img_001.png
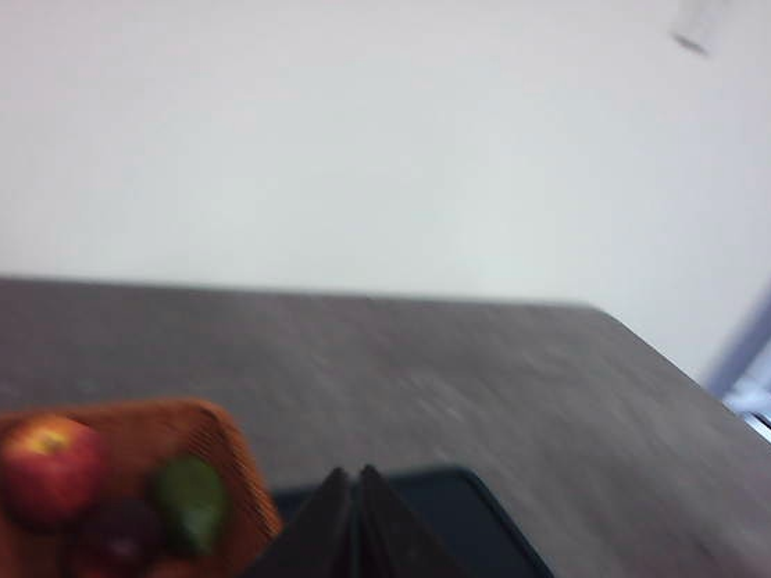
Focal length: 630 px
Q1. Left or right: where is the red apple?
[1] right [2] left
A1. [2]

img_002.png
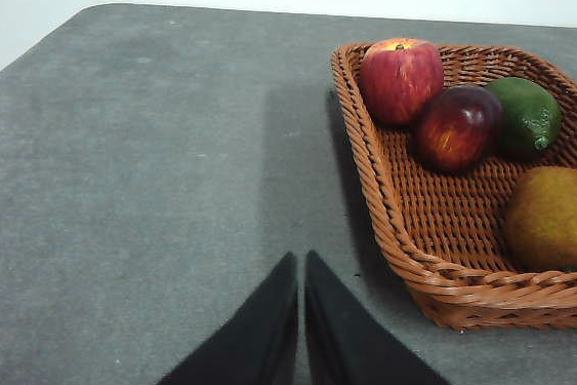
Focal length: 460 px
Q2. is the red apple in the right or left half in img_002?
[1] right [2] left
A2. [1]

